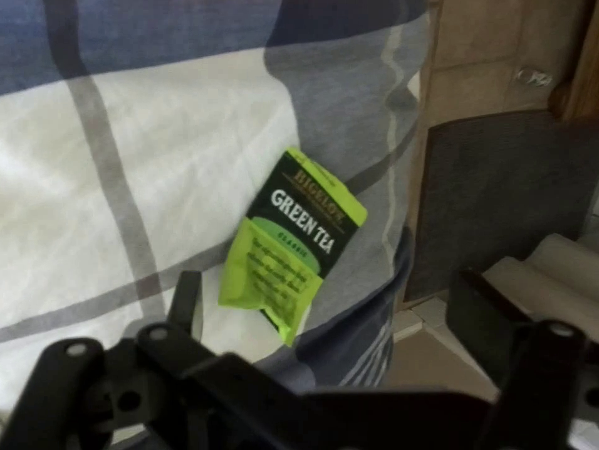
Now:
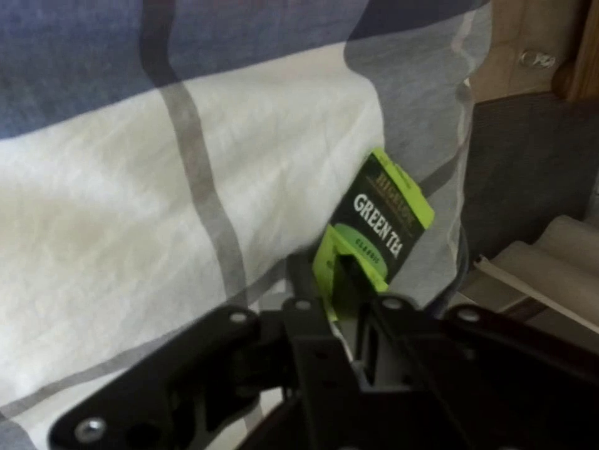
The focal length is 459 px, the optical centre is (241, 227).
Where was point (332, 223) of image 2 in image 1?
[249, 216]
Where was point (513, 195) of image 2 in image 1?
[505, 211]
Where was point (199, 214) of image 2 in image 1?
[106, 198]
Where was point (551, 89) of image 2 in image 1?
[547, 107]
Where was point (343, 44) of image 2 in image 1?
[262, 49]
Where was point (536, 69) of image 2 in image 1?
[533, 87]
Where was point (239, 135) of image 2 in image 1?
[147, 127]
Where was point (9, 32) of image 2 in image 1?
out of view
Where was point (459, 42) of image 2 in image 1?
[389, 54]
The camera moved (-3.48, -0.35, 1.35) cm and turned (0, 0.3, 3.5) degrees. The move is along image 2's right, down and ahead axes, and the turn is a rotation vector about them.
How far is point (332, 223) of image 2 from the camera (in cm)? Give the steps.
Match in image 1: (249, 216)
Lens distortion: small
With the camera's turn undone = (249, 216) rotated by (0, -0.3, -3.5) degrees = (246, 216)
Parallax in x = 246 - 332 = -86 px
Pixels from centre = 246 - 241 = 5 px
Depth = (focal length · move right - pixels from centre · move ahead) / parallax = (459 · (-3.48) - 5 · 1.35) / (-86) = (-1597.32 - 6.75) / (-86) = -1604.07 / (-86) = 18.7 cm
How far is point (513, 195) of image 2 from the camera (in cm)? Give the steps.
Match in image 1: (505, 211)
Lens distortion: small
With the camera's turn undone = (505, 211) rotated by (0, -0.3, -3.5) degrees = (500, 195)
Parallax in x = 500 - 513 = -13 px
Pixels from centre = 500 - 241 = 259 px
Depth = (focal length · move right - pixels from centre · move ahead) / parallax = (459 · (-3.48) - 259 · 1.35) / (-13) = (-1597.32 - 349.65) / (-13) = -1946.97 / (-13) = 149.8 cm
